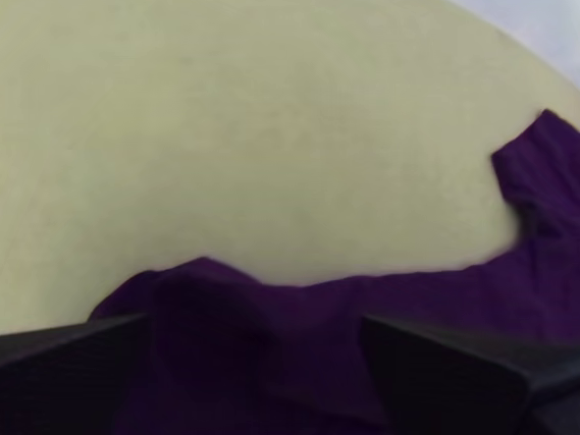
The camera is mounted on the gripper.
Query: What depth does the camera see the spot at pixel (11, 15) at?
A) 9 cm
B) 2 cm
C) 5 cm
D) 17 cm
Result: D
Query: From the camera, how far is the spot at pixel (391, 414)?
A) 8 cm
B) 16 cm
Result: A
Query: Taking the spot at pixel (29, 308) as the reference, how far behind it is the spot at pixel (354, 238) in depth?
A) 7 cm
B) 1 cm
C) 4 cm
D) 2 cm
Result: A
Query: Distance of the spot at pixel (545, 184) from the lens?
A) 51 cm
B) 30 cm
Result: B
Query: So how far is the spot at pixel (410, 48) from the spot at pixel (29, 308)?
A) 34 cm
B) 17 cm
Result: A
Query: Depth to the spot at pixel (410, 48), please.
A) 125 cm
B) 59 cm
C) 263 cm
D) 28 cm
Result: D
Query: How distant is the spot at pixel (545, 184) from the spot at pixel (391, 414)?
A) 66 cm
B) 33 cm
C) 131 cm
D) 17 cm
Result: B
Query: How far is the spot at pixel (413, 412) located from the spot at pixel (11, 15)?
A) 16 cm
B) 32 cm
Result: B
